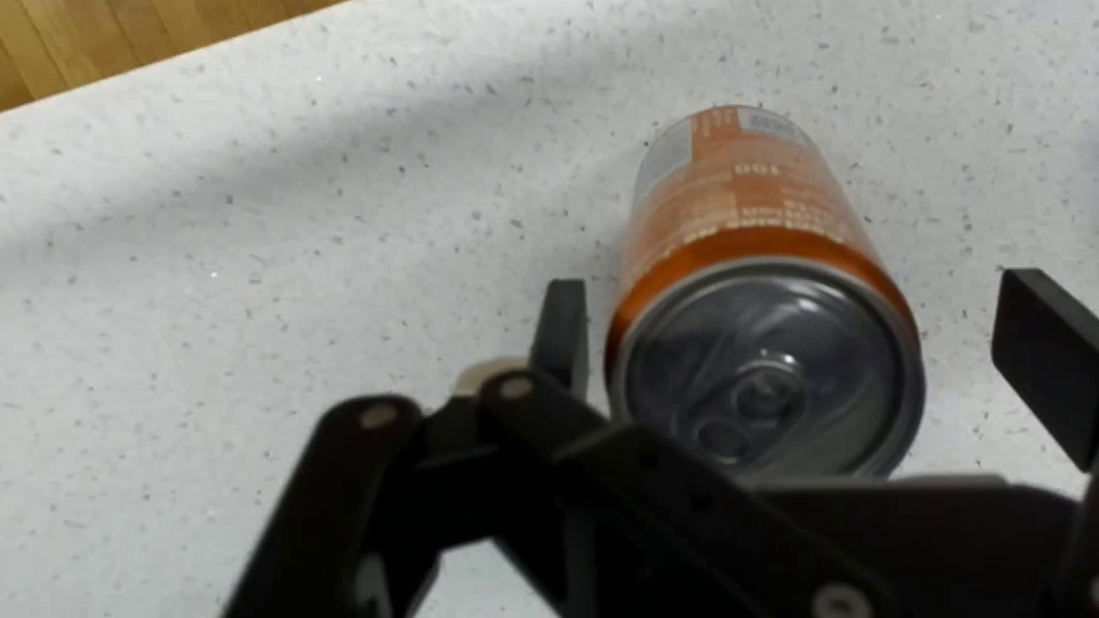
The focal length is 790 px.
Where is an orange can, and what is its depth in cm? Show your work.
Location: (764, 345)
Opposite edges: (620, 291), (899, 291)
Apparent span = 899 − 620 = 279 px
Actual span ≈ 4.9 cm
Distance from the camera = focal length × actual span ÷ apparent span = 790 × 4.9 ÷ 279 = 13.9 cm
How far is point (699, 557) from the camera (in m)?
0.078
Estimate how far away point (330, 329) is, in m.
0.249
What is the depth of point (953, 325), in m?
0.251
